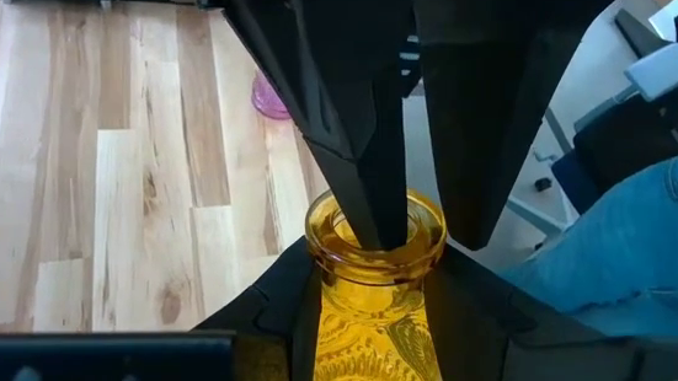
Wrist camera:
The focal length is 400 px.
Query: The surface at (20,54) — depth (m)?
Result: Estimated at 0.447m.
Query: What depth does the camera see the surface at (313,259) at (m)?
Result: 0.089m from the camera.
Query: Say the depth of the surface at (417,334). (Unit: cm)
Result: Somewhere near 9.5cm.
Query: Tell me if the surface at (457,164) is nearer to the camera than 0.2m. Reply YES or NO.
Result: YES
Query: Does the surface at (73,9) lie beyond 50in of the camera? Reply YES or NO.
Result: NO
